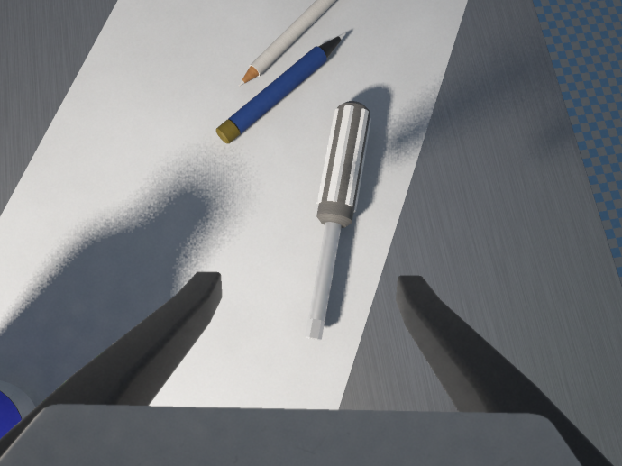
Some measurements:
Tell me how far into the scene the spot at (553, 29) sits, measured from the camera.
[A] 75.8 inches
[B] 13.3 inches
[C] 42.4 inches
[D] 23.7 inches
Answer:
[C] 42.4 inches
In three-dimensional space, how far apart are the screwdriver at (337, 199) and the pen at (291, 34)?
[A] 4.4 inches
[B] 9.7 inches
Answer:
[A] 4.4 inches
Along the viewing direction, how far away is the marker at (276, 91)?
[A] 6.5 inches
[B] 16.7 inches
[C] 4.0 inches
[D] 10.4 inches
Answer:
[D] 10.4 inches
From the camera, how far is the screwdriver at (337, 199)?
[A] 2.6 inches
[B] 5.0 inches
[C] 9.5 inches
[D] 1.4 inches
Answer:
[C] 9.5 inches
The pen at (291, 34) is how far from the camera?
[A] 10.9 inches
[B] 15.4 inches
Answer:
[A] 10.9 inches
the spot at (140, 256) further than 20 inches from cam
[A] Yes
[B] No
Answer:
[B] No
